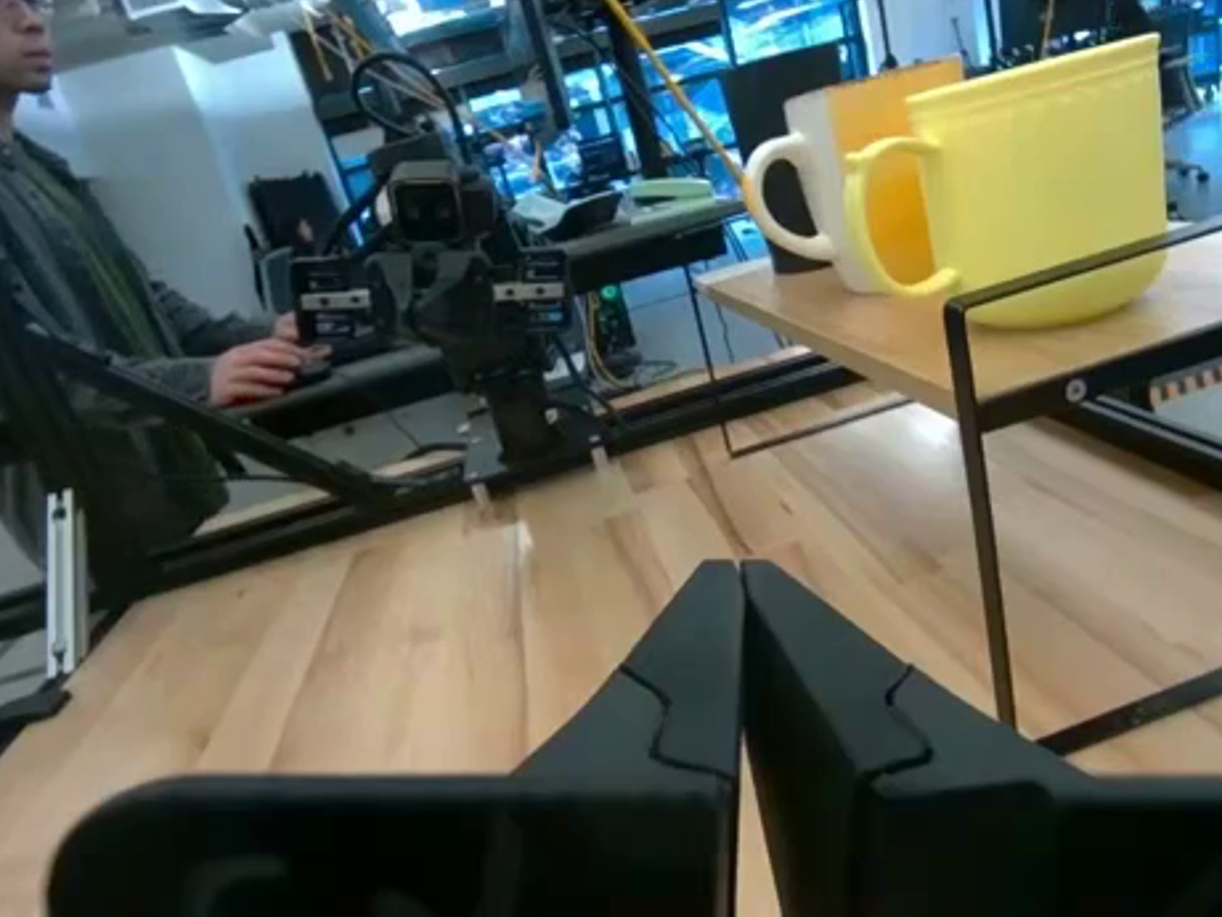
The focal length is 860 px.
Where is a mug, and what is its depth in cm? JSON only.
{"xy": [1035, 144], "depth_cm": 29.2}
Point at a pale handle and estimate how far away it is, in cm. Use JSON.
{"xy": [860, 162], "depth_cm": 31.3}
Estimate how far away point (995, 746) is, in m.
0.06
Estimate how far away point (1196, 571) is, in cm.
41.0
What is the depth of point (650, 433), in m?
0.78
